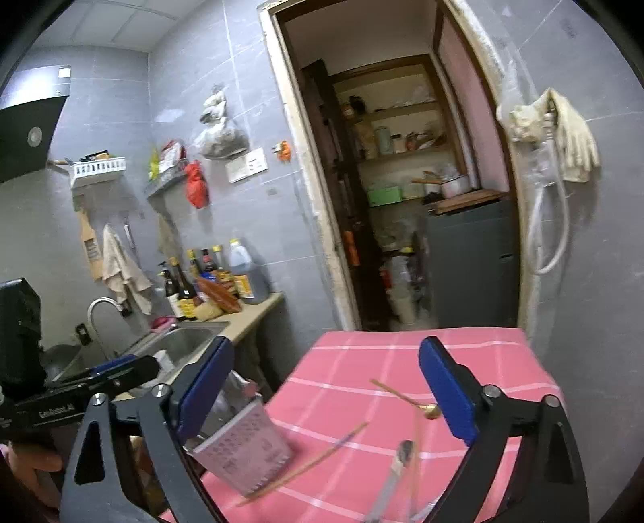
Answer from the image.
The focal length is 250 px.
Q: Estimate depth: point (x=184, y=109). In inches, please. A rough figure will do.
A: 32 inches.
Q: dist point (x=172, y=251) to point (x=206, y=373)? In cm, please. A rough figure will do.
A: 117 centimeters.
